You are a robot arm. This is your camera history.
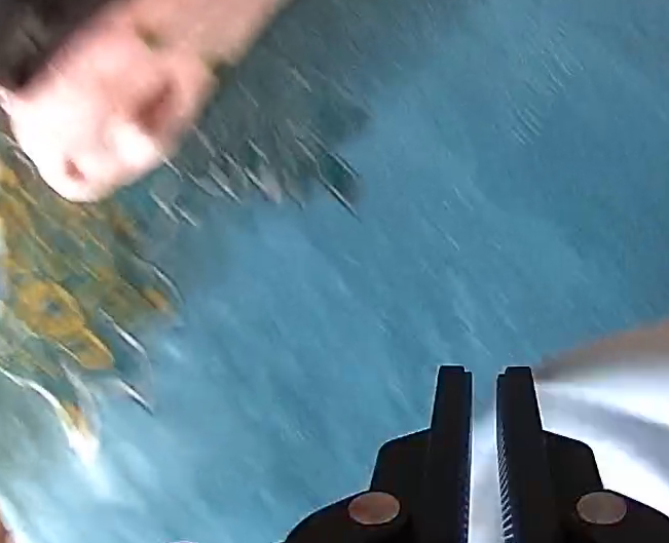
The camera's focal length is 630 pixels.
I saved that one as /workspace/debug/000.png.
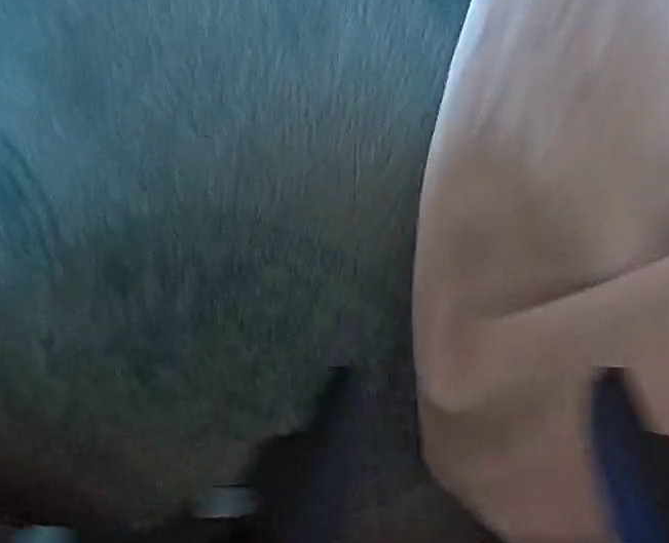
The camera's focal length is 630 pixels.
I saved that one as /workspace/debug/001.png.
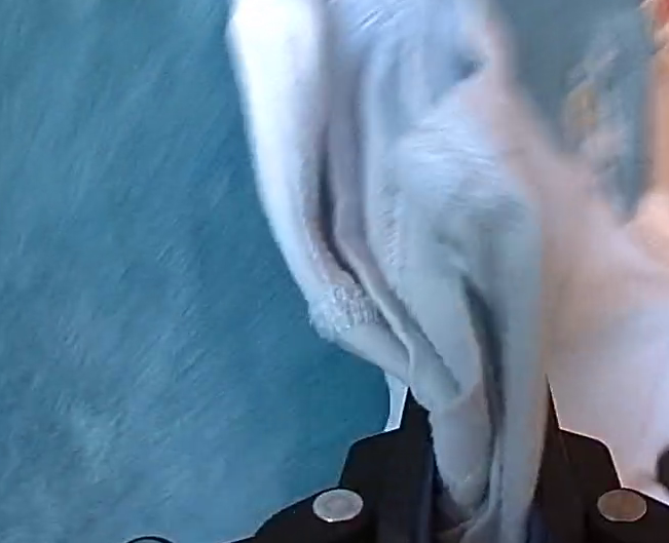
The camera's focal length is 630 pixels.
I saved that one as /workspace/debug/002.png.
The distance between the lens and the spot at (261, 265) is 15.6 cm.
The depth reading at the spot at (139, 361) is 13.1 cm.
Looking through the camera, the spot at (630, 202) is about 37.3 cm away.
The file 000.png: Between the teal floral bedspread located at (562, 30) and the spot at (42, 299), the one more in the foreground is the teal floral bedspread located at (562, 30).
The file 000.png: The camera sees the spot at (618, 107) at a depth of 22.0 cm.
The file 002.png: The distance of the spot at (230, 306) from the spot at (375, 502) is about 7.6 cm.
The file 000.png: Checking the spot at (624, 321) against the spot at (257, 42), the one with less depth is the spot at (624, 321).
